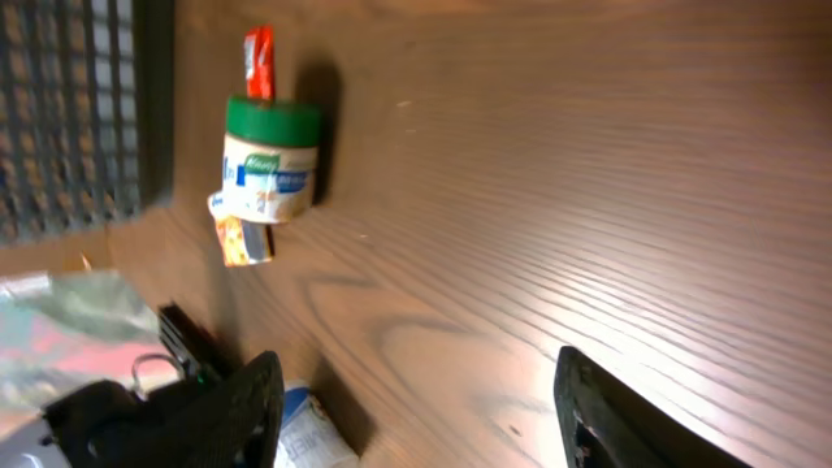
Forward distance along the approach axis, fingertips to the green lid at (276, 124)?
about 0.215 m
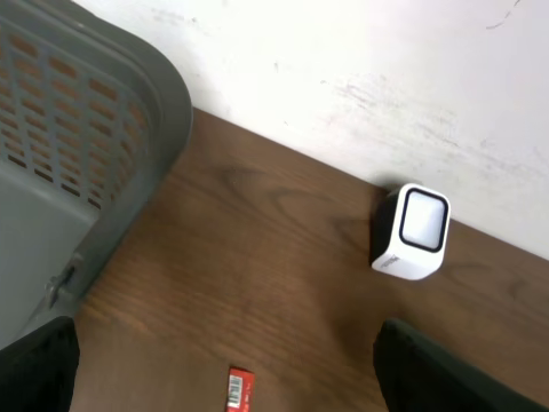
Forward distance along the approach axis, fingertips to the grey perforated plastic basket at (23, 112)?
about 0.313 m
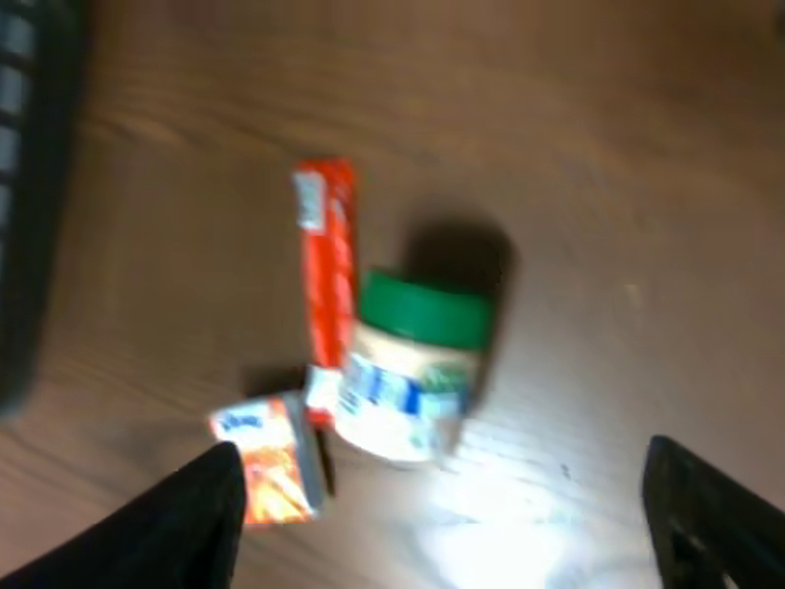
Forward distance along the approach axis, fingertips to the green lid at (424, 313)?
about 0.143 m
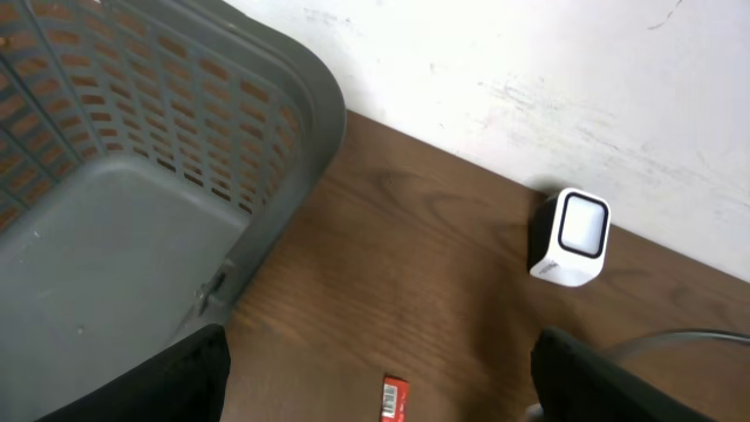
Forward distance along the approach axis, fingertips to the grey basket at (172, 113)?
about 0.310 m
